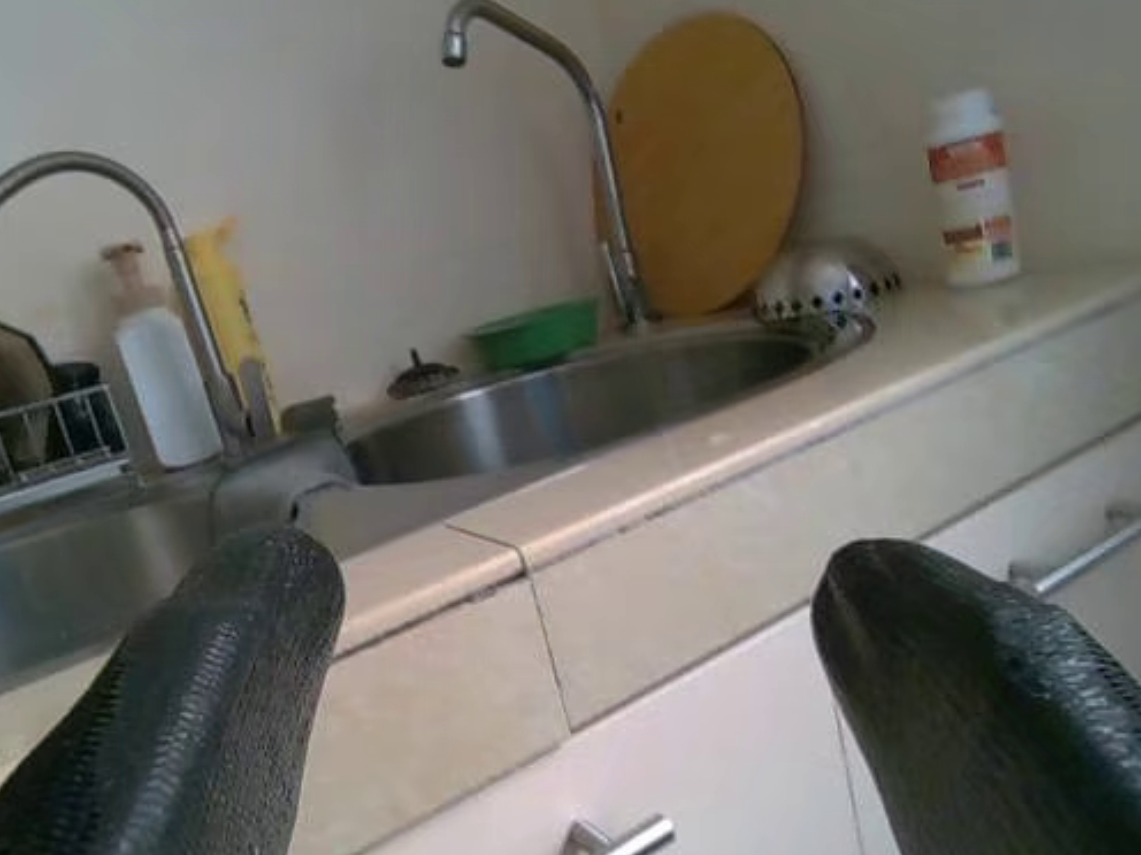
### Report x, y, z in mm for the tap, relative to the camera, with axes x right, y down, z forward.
(-40, -397, 796)

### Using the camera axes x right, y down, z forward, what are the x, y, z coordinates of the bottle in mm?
(321, -238, 664)

